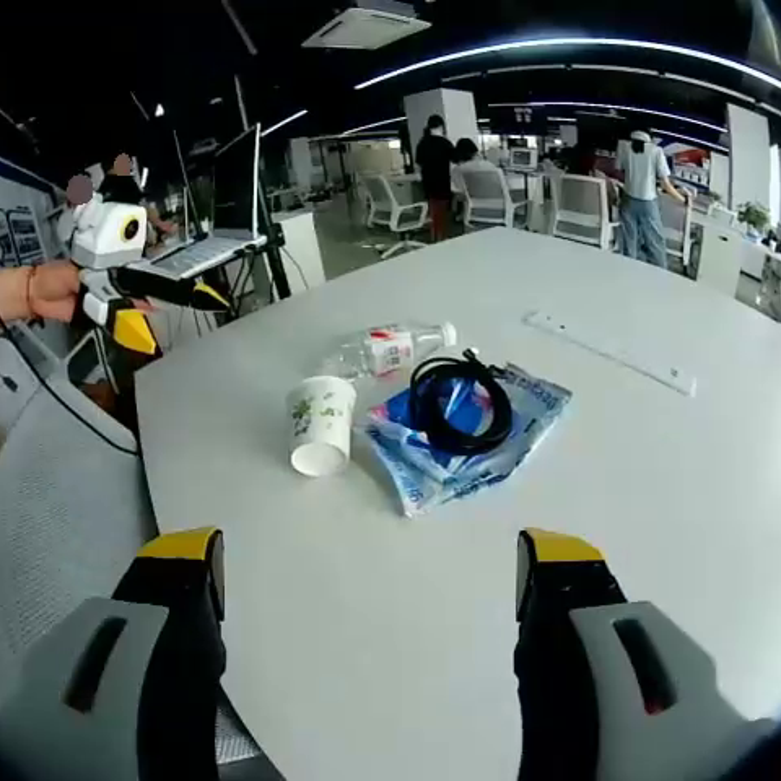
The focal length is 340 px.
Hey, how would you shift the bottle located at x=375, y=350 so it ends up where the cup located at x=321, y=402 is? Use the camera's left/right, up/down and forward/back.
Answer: Left by 0.053 m, down by 0.056 m, back by 0.092 m.
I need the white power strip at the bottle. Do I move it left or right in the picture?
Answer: Left.
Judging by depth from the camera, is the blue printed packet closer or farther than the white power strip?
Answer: Closer.
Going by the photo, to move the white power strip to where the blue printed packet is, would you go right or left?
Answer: Left.
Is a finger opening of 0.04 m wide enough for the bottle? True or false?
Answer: False.
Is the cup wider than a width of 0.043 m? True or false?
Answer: True.
